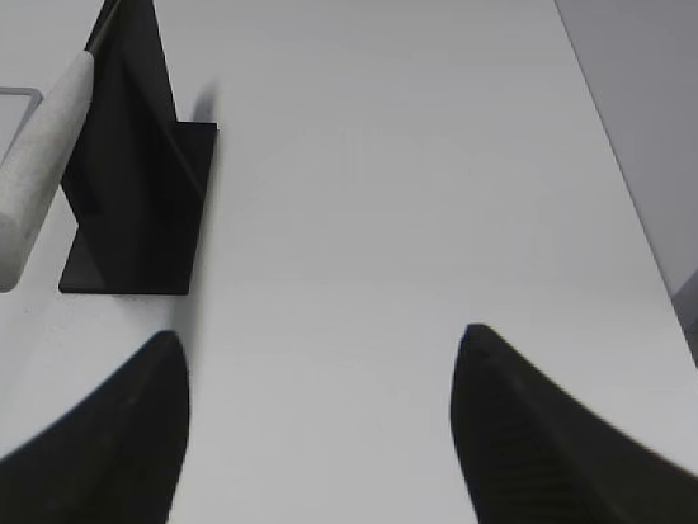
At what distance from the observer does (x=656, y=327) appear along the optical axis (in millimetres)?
387

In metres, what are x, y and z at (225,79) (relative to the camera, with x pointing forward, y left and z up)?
(0.506, 0.102, 0.150)

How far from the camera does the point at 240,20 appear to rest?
55.6 cm

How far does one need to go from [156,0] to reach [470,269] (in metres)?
0.391

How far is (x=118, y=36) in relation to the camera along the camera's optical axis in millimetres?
330

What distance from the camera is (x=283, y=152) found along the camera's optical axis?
0.459 meters

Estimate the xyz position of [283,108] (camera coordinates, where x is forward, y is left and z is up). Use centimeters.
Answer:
(48.8, 5.2, 12.1)

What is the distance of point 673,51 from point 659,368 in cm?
20.6

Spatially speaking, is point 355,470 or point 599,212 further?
point 599,212

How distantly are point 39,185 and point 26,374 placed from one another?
149 mm

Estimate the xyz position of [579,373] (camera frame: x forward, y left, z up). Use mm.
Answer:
(364, -132, -64)

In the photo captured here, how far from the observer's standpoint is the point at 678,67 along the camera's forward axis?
40.7cm

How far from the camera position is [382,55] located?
536 mm

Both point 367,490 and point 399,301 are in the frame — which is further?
point 399,301

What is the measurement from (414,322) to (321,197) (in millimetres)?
116

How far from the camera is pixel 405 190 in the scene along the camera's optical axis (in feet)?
1.449

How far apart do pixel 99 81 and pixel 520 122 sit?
31.9 cm

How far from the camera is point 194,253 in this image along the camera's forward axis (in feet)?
1.298

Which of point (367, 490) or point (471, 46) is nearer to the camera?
point (367, 490)

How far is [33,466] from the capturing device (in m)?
0.074

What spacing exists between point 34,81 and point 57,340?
0.808 ft

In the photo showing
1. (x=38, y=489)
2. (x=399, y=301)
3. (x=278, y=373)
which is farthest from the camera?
(x=399, y=301)

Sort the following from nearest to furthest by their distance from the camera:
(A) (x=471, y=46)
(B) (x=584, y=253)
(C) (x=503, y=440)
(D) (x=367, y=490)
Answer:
(C) (x=503, y=440) < (D) (x=367, y=490) < (B) (x=584, y=253) < (A) (x=471, y=46)
